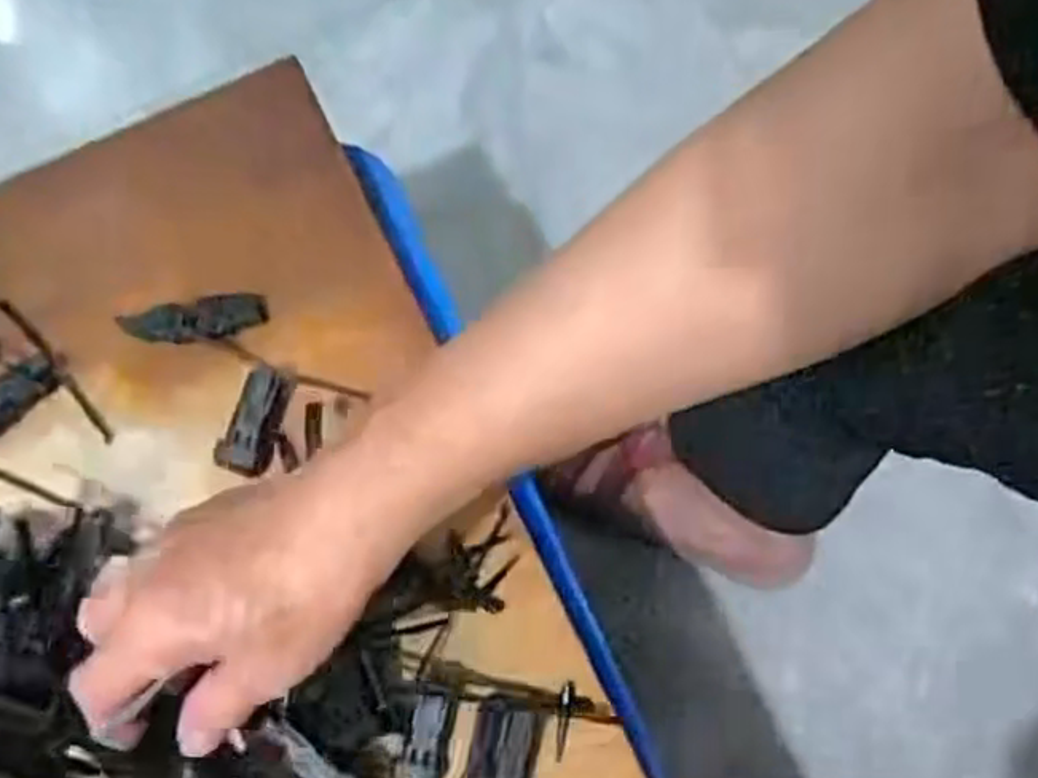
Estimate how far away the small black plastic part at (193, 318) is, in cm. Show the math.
Opposite edges: (120, 328), (269, 312)
True size ≈ 6.8 cm
Apparent size = √((269 − 120)² + (328 − 312)²) = 150 px
Focal length ≈ 1050 px
Distance from the camera = focal length × true size ÷ apparent size = 1050 × 6.8 ÷ 150 = 47.6 cm
